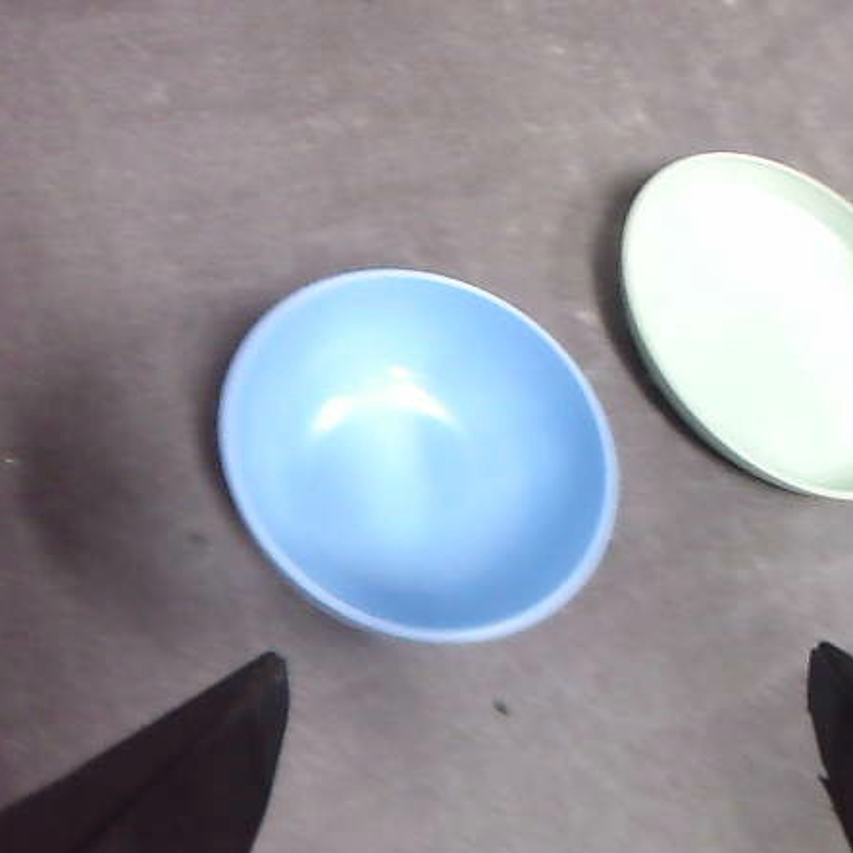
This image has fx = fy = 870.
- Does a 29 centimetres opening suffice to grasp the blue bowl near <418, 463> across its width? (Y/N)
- Y
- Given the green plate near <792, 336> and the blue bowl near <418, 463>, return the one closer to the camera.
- The nearer to the camera, of the green plate near <792, 336> and the blue bowl near <418, 463>, is the blue bowl.
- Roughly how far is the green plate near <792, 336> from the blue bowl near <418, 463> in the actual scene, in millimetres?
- The blue bowl near <418, 463> lies at a distance from the green plate near <792, 336> of about 233 millimetres.
